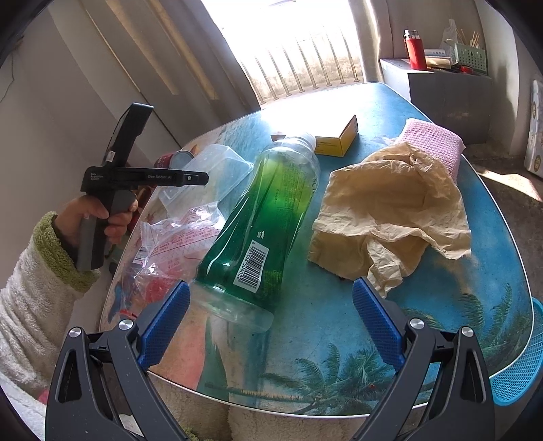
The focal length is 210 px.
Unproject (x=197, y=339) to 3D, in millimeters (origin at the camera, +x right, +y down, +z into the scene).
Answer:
(-73, 116, 180)

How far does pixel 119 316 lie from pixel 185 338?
16.5cm

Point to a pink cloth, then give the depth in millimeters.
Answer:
(434,142), 162 millimeters

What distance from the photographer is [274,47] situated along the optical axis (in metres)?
1.47

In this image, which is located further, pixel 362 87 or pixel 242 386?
pixel 362 87

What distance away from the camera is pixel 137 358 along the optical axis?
0.05 meters

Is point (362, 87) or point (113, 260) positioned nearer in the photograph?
point (362, 87)

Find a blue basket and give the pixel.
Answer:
(519, 365)

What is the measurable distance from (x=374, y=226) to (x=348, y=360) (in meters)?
0.11

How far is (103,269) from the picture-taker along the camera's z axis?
3.707 ft

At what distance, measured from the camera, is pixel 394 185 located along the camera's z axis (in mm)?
165

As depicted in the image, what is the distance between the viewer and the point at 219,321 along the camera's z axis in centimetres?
18.4

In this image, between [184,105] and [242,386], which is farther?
[184,105]

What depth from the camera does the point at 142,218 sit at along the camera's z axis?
39.3 centimetres

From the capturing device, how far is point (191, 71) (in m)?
0.89

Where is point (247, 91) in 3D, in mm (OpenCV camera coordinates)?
(-107, -658, 879)

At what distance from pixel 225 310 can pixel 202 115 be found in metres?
1.25

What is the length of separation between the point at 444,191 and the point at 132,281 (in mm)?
426

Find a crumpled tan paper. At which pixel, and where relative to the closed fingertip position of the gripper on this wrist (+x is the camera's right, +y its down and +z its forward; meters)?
(393, 207), offset (0.112, -0.052, 0.037)

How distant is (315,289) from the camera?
16.8 cm
